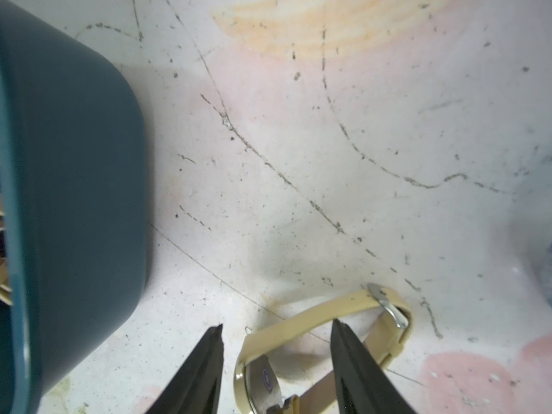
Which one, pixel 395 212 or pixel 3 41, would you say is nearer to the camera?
pixel 3 41

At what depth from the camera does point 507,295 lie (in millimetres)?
98

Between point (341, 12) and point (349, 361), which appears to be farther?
point (341, 12)

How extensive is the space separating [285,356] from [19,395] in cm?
10.0

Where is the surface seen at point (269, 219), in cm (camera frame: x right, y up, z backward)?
(-0.3, -0.6, -11.7)

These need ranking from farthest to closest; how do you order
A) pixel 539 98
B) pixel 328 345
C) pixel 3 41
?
pixel 328 345 → pixel 539 98 → pixel 3 41

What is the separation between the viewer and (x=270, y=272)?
0.121 metres

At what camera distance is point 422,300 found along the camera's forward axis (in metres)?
0.106

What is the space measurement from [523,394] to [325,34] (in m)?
0.165

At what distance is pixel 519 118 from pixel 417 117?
0.113ft

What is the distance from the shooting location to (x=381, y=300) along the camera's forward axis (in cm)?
10.5

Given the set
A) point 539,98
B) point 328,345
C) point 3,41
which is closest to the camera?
point 3,41

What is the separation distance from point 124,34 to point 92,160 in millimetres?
76

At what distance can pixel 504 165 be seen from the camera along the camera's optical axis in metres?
0.092

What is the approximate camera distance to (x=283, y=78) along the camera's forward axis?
106 mm

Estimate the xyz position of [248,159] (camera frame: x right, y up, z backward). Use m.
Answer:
(-0.013, 0.022, -0.115)

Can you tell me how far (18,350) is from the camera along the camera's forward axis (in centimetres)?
7.0

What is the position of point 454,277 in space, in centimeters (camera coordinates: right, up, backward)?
(7.6, -2.8, -10.2)

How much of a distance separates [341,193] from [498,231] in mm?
62

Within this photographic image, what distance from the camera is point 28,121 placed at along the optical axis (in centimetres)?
6.4

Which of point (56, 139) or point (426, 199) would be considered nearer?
point (56, 139)

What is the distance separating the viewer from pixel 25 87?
0.063 m

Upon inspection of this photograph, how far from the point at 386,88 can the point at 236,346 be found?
5.47 inches
